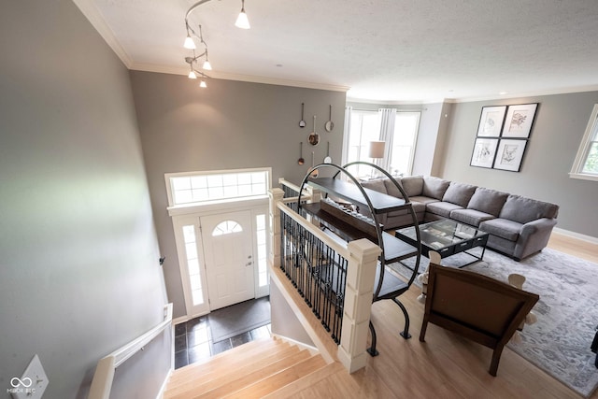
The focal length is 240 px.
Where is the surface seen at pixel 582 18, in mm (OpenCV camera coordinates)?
(1950, -1246, 1631)

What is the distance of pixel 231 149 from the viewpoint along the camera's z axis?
3.72 metres

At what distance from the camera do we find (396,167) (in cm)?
705

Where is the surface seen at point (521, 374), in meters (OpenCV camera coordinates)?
(1.71, 1.34, 1.82)

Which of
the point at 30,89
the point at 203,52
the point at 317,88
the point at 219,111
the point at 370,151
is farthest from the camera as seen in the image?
the point at 370,151

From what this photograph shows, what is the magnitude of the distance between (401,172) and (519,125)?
8.89ft

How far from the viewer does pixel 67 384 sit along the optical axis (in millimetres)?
983

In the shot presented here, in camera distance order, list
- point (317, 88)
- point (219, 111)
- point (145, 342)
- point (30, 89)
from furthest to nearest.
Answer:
point (317, 88) > point (219, 111) > point (145, 342) > point (30, 89)

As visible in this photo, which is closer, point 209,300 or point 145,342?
point 145,342

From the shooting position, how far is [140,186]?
2.85m

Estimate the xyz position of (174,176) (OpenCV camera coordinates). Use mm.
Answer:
(-1834, -344, 3488)

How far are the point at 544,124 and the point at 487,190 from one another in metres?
1.75

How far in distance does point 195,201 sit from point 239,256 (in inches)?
48.5

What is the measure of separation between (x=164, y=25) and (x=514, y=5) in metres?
2.46

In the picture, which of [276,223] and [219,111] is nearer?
[276,223]

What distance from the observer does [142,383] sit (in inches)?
72.9

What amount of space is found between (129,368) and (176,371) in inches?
64.0

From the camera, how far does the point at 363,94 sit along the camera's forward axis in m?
5.52

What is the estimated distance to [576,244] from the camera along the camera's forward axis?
4414 millimetres

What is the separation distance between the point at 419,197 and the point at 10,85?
608 cm

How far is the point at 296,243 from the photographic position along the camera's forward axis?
2.63 meters

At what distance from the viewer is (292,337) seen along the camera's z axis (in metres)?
2.80

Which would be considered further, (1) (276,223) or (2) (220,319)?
(2) (220,319)
